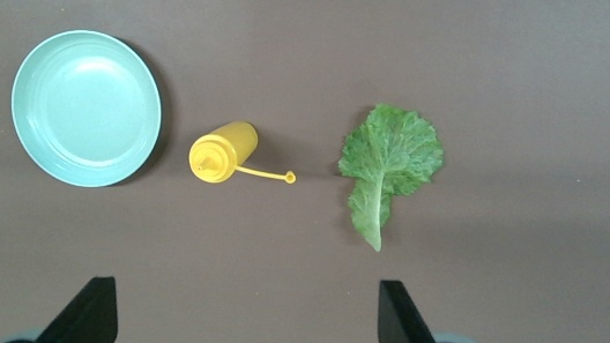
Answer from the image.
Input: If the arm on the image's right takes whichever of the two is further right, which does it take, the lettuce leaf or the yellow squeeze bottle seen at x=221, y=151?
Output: The lettuce leaf
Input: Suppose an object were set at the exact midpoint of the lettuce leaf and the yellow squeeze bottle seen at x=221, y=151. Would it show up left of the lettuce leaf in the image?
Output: Yes
